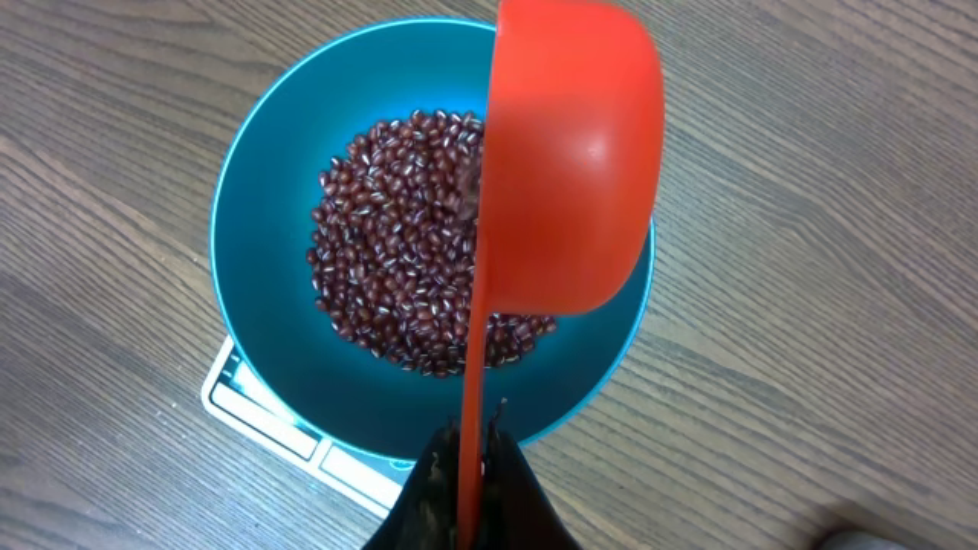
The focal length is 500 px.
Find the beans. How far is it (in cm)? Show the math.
Position in the image: (390, 246)
Edge pixels: (382, 358), (400, 119)
Span in pixels = √((400 − 382)² + (358 − 119)²) = 240 px
Real span ≈ 11.4 cm
Distance from the camera = focal length × real span ÷ span in pixels = 500 × 11.4 ÷ 240 = 23.8 cm
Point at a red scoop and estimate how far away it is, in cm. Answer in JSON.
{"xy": [573, 170], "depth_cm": 7.4}
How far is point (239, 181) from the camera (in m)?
0.190
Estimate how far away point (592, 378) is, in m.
0.188
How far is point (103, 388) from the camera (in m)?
0.291
